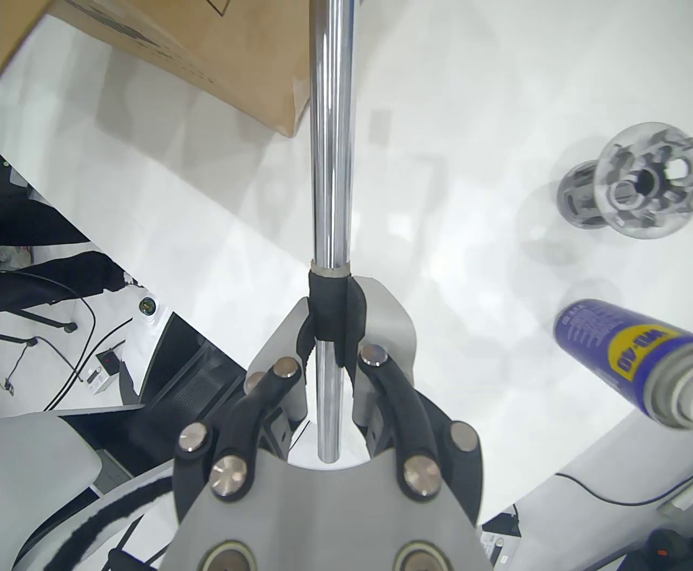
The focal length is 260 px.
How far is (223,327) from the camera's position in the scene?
274 mm

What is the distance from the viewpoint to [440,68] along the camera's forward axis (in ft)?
0.58

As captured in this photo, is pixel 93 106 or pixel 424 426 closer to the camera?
pixel 424 426

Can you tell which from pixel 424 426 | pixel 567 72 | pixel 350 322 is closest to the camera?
pixel 424 426

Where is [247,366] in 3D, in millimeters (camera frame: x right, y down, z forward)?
(-95, 82, 275)

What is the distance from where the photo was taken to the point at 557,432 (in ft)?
0.67

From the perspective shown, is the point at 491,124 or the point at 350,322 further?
the point at 491,124

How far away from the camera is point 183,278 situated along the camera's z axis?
0.28 metres

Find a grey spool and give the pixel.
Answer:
(639, 180)

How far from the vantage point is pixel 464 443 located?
6.6 cm

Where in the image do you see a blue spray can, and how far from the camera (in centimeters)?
(616, 351), 13.0 centimeters

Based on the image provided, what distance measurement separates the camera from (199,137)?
24.0cm

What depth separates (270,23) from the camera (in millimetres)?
129

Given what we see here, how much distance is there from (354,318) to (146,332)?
797mm

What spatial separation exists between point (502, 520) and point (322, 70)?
136.8 cm

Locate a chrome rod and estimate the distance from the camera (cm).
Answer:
(329, 134), 8.5 cm

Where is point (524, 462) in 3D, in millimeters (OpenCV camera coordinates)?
(160, 147, 215)

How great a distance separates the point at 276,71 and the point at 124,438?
2.562 ft

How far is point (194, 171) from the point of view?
0.816ft

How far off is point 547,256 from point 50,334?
75.46 inches
